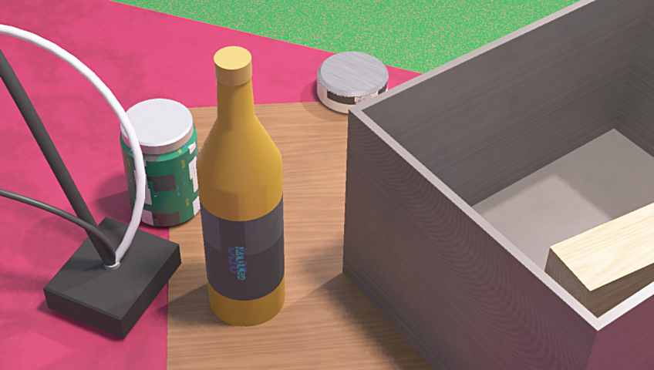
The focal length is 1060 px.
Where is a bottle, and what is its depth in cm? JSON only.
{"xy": [241, 202], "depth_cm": 91.7}
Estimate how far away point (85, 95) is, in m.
1.287
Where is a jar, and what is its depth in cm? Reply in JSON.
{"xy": [163, 161], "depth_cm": 106.0}
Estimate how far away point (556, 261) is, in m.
1.016
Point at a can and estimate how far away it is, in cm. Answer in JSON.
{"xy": [350, 80], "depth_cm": 125.7}
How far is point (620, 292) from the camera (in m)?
1.012
